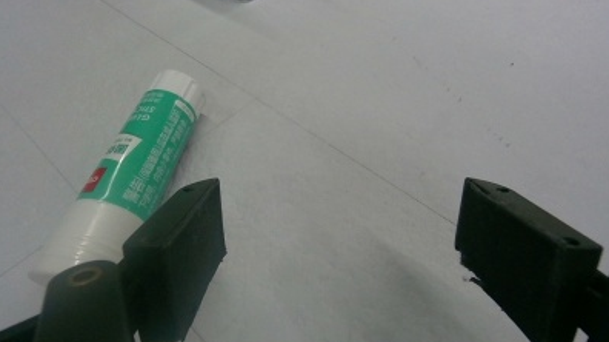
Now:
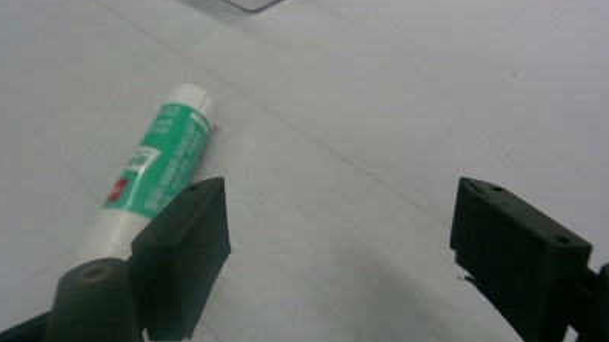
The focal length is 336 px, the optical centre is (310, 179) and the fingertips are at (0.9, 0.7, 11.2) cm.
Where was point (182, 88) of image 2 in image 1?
[166, 74]
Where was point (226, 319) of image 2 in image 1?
[211, 317]
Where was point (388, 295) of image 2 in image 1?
[383, 290]
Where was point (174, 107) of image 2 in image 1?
[157, 93]
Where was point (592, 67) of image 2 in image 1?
[591, 57]
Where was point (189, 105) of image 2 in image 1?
[174, 92]
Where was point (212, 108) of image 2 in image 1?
[199, 96]
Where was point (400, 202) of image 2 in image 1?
[395, 194]
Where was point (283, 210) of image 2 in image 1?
[273, 202]
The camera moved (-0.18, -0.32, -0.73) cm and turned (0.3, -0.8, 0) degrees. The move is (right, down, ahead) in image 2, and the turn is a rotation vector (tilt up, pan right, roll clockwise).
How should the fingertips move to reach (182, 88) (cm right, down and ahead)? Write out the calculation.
Match in image 1: (166, 74)
Lens distortion: small
Without the rotation = (166, 74) rotated by (-0.3, 0.8, 0) degrees = (172, 77)
Parallax in y = 77 − 88 = -11 px
Pixels from centre = 77 − 179 = -102 px
Depth = (focal length × move down − pixels from centre × move ahead) ÷ parallax = (336 × (-0.32) − (-102) × (-0.73)) ÷ (-11) = (-107.52 − 74.46) ÷ (-11) = -181.98 ÷ (-11) = 16.5 cm
Right of the camera = (x − centre x) × depth ÷ focal length = (182 − 310) × 16.5 ÷ 336 = -6.3 cm
Down from the camera = (y − centre y) × depth ÷ focal length = (88 − 179) × 16.5 ÷ 336 = -4.5 cm
From the fingertips = (right, down, depth) − fingertips = (-6.3, -4.5, 16.5) − (0.9, 0.7, 11.2) = (-7.2, -5.2, 5.3) cm
Between the fingers? no
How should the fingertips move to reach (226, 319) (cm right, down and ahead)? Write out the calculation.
Match in image 1: (211, 317)
Lens distortion: small
Without the rotation = (211, 317) rotated by (-0.3, 0.8, 0) degrees = (216, 319)
Parallax in x = 216 − 226 = -10 px
Pixels from centre = 216 − 310 = -94 px
Depth = (focal length × move right − pixels from centre × move ahead) ÷ parallax = (336 × (-0.18) − (-94) × (-0.73)) ÷ (-10) = (-60.48 − 68.62) ÷ (-10) = -129.1 ÷ (-10) = 12.9 cm
Right of the camera = (x − centre x) × depth ÷ focal length = (226 − 310) × 12.9 ÷ 336 = -3.2 cm
Down from the camera = (y − centre y) × depth ÷ focal length = (319 − 179) × 12.9 ÷ 336 = 5.4 cm
From the fingertips = (right, down, depth) − fingertips = (-3.2, 5.4, 12.9) − (0.9, 0.7, 11.2) = (-4.1, 4.7, 1.7) cm
Between the fingers? no
